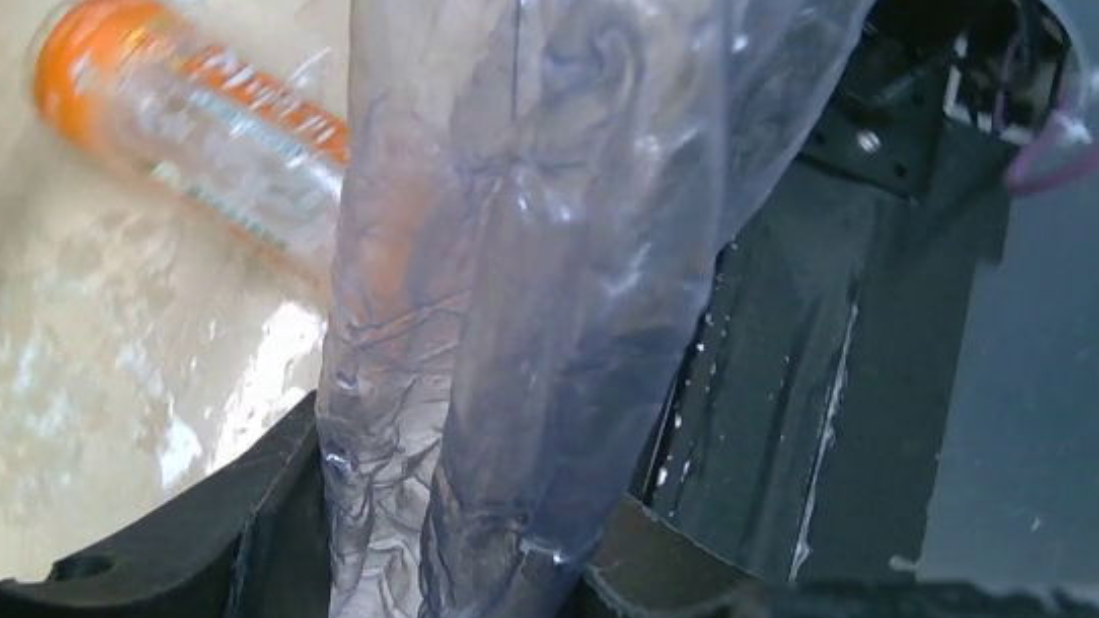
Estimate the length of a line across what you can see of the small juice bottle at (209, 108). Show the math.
Physical size ≈ 5.4 cm
Edges: (165, 186), (238, 59)
Size in pixels = √((238 - 165)² + (186 - 59)²) = 146 px
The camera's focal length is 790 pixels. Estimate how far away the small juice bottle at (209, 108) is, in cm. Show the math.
Distance from the camera = focal length × physical size / size in pixels = 790 × 5.4 / 146 = 29.2 cm
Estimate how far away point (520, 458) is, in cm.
8.4
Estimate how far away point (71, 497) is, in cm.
29.6
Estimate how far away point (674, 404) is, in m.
0.331
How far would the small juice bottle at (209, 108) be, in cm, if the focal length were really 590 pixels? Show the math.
Distance from the camera = focal length × physical size / size in pixels = 590 × 5.4 / 146 = 21.8 cm
